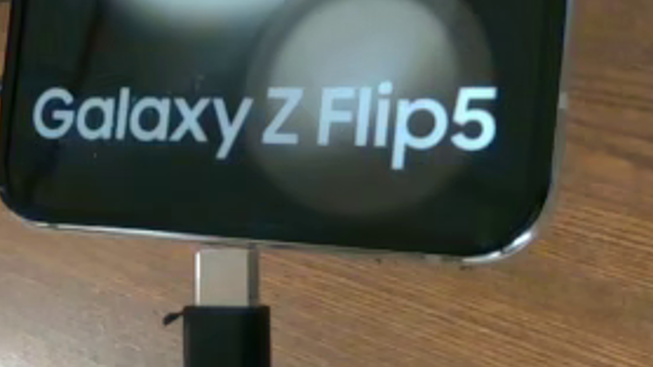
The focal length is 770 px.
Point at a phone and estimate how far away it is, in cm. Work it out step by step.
Location: (290, 3)
Endpoints: (14, 4), (565, 46)
Size in pixels = √((565 − 14)² + (46 − 4)²) = 553 px
Real size ≈ 6.7 cm
Distance from the camera = focal length × real size ÷ size in pixels = 770 × 6.7 ÷ 553 = 9.3 cm
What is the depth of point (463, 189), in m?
0.08
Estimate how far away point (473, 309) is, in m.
0.29
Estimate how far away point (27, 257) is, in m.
0.38
